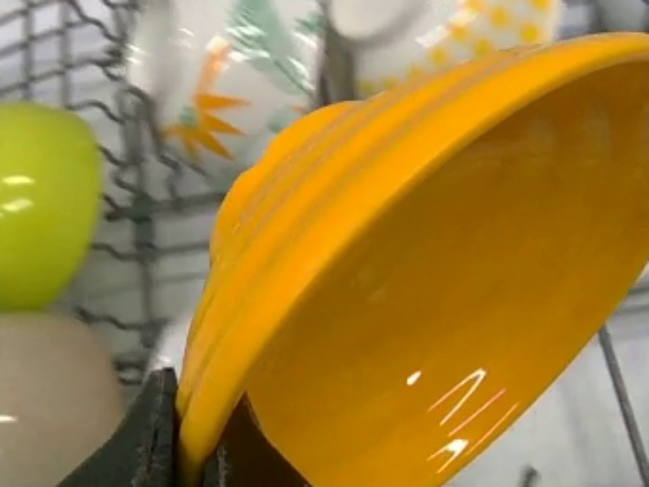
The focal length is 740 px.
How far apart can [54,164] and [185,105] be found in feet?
0.20

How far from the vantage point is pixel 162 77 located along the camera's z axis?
0.32m

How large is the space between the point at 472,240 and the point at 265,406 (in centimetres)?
6.3

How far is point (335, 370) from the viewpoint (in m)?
0.18

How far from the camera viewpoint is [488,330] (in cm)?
19.2

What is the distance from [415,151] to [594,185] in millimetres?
88

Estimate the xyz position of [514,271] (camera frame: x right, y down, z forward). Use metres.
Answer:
(0.046, 0.007, 0.186)

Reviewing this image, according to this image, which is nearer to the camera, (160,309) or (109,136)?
(160,309)

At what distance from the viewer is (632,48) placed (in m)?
0.12

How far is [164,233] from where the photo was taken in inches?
15.48

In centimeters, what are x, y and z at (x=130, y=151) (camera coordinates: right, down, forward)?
(-11.2, -5.3, 41.8)

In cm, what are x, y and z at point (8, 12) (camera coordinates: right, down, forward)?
(-22.0, -16.2, 50.0)

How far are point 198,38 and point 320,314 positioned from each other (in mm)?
181

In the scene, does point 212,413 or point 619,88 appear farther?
point 619,88

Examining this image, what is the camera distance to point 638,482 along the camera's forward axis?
0.35 meters

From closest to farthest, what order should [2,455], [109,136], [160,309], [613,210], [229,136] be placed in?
[613,210] → [2,455] → [229,136] → [160,309] → [109,136]

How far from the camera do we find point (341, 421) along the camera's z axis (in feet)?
0.61

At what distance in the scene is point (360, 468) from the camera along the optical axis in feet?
0.62

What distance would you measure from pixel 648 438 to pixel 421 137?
0.31 meters

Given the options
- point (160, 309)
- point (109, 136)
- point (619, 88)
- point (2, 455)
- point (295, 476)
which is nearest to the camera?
point (295, 476)

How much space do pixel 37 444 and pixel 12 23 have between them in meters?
0.35

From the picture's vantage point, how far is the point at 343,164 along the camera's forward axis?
4.18 inches

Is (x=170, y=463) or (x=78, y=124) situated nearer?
(x=170, y=463)
